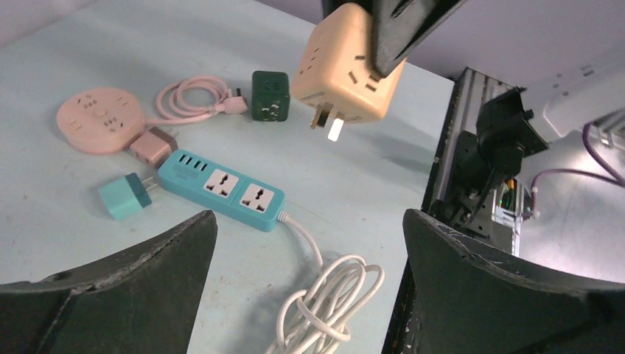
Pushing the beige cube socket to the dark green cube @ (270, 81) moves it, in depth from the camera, farther
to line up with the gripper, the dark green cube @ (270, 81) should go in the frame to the right.
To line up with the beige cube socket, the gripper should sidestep right.
